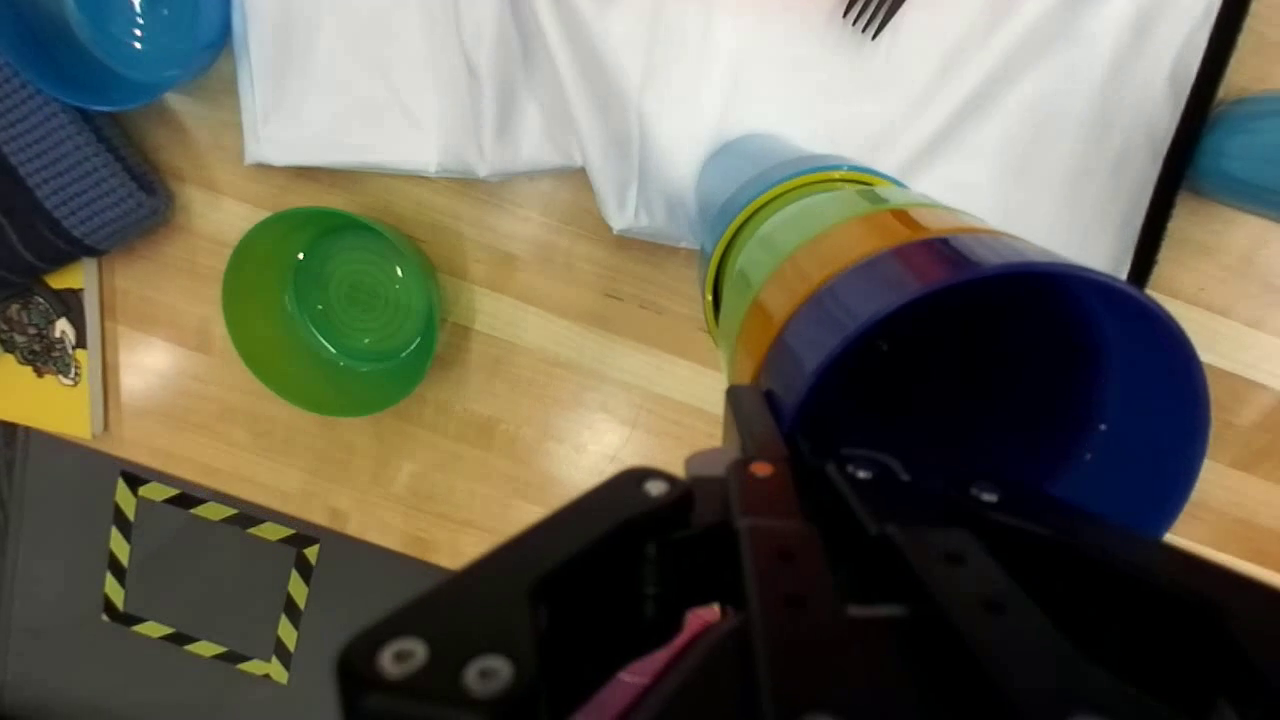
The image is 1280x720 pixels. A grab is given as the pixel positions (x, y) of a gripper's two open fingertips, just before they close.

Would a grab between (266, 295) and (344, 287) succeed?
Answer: No

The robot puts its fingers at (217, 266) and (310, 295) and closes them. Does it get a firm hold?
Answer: Yes

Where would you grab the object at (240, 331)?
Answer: [[270, 198], [311, 253]]

